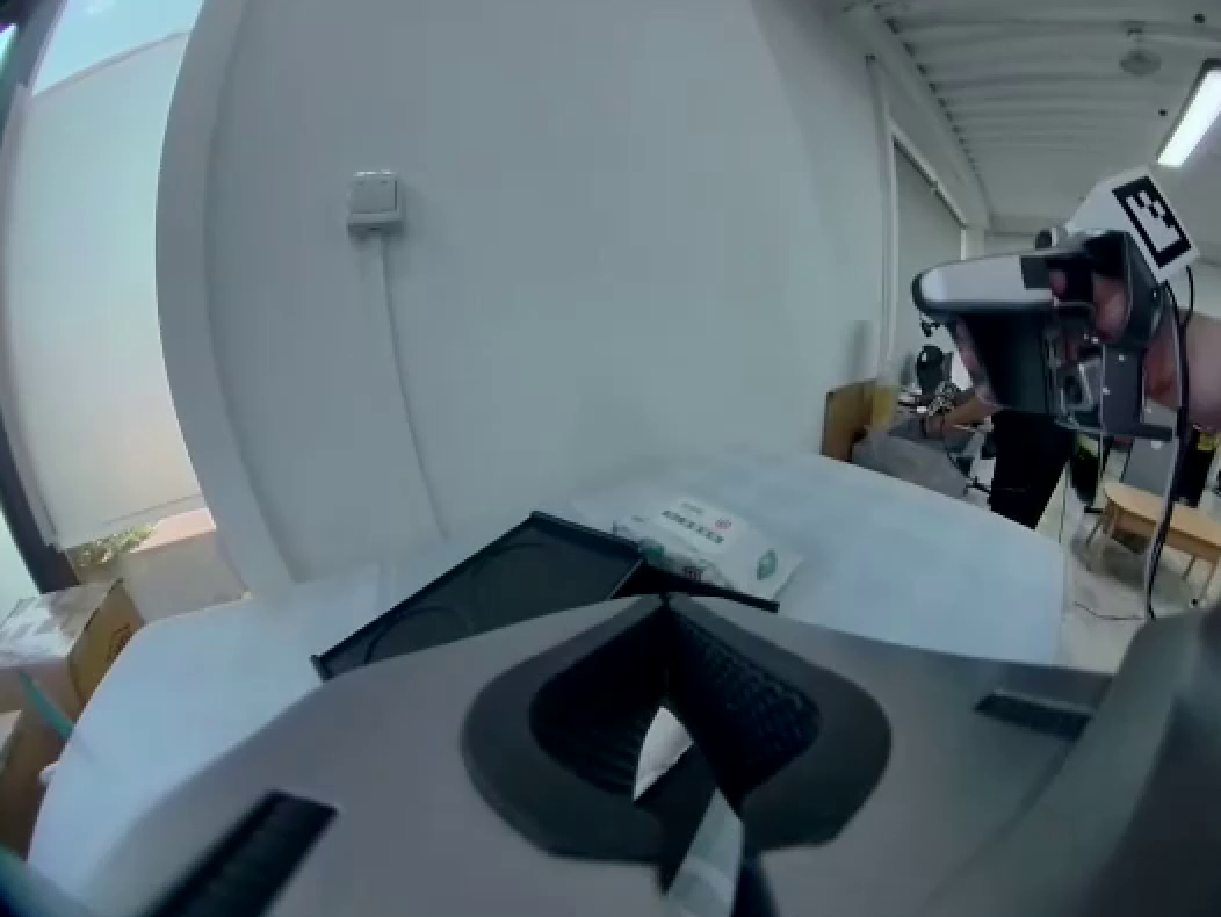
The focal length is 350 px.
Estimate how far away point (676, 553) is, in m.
0.329
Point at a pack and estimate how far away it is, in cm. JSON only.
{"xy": [709, 539], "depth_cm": 34.1}
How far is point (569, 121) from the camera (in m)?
0.534
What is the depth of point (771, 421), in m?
1.099
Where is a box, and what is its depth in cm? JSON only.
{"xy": [465, 593], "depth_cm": 26.0}
